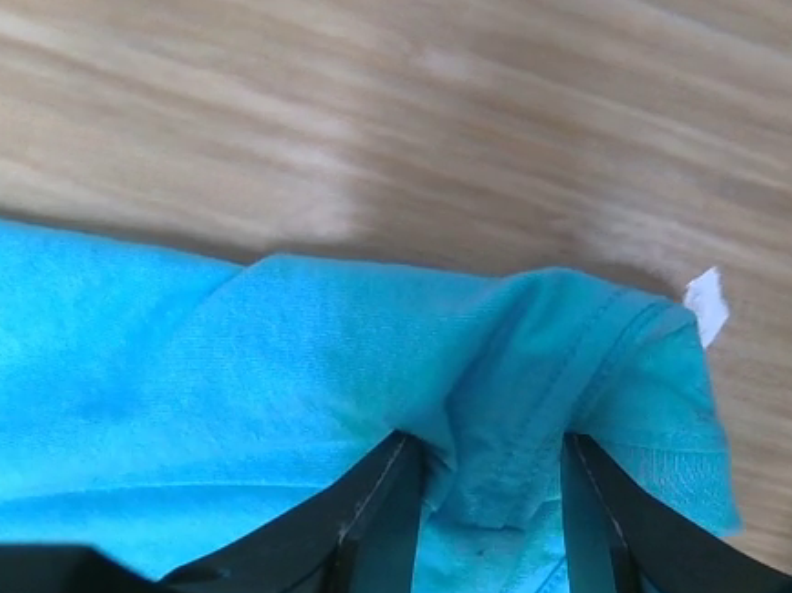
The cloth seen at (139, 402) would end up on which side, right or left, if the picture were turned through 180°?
right

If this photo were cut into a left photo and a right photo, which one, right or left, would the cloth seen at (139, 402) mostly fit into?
left

